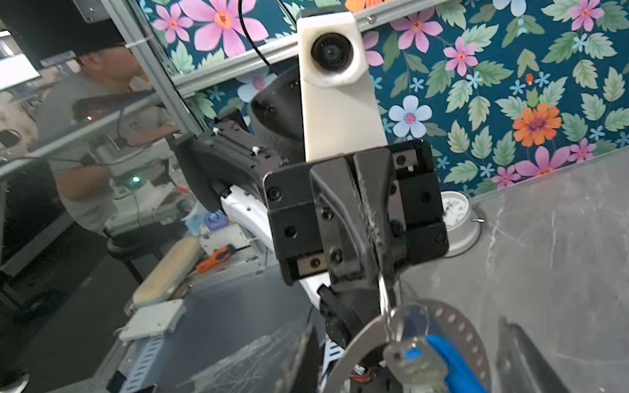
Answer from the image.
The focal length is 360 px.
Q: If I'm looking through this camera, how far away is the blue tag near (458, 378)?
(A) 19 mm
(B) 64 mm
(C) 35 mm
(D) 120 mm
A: D
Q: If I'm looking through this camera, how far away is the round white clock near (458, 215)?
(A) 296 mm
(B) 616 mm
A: B
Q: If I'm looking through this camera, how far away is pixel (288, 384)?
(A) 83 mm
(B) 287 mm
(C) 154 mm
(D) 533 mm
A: A
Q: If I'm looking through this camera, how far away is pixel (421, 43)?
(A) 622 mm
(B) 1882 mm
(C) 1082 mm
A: A
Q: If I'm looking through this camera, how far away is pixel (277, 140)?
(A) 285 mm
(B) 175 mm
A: A
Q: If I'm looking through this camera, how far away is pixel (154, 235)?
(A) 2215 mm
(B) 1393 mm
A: B
